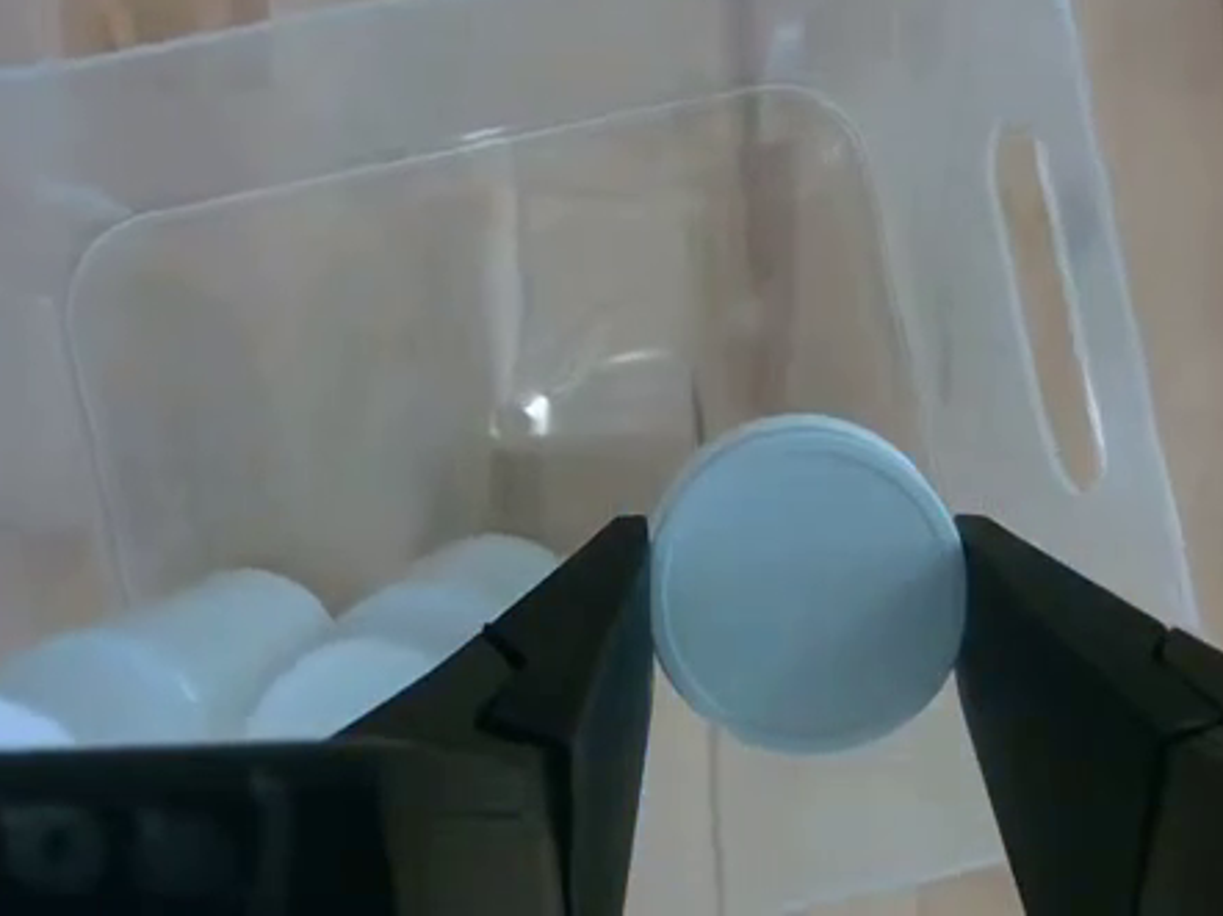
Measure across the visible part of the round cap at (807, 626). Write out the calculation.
Real size ≈ 3.7 cm
Edges: (807, 416), (807, 751)
Apparent size = 751 - 416 = 335 px
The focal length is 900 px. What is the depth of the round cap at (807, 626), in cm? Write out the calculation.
Depth = focal length * real size / apparent size = 900 * 3.7 / 335 = 9.9 cm
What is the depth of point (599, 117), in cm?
19.6
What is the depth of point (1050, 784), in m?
0.079
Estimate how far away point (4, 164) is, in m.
0.192
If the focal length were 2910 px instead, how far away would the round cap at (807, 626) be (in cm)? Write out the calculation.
Depth = focal length * real size / apparent size = 2910 * 3.7 / 335 = 32.1 cm
